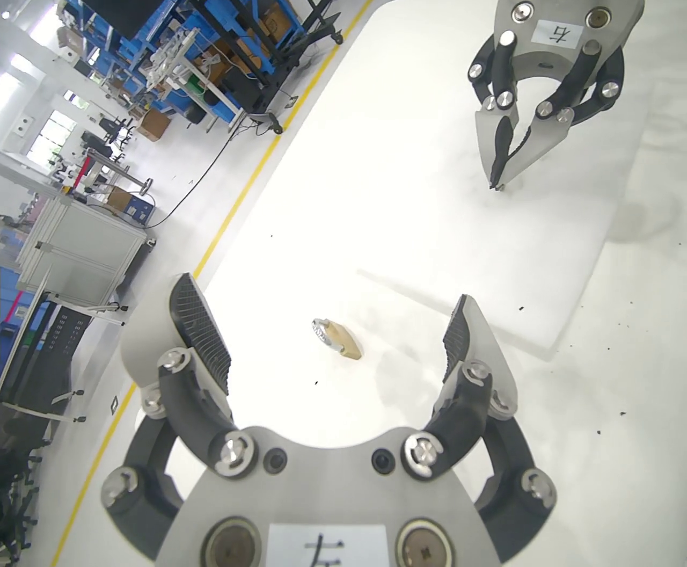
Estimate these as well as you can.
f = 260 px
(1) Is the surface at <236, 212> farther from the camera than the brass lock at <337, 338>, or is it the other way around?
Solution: the surface at <236, 212>
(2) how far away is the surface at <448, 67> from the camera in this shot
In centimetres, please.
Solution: 34.9 centimetres
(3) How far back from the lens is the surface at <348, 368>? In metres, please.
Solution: 0.274 metres
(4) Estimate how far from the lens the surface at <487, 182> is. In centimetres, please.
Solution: 26.3 centimetres
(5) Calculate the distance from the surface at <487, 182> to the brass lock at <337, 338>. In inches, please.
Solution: 8.9 inches
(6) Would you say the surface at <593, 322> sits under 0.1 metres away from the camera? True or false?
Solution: false
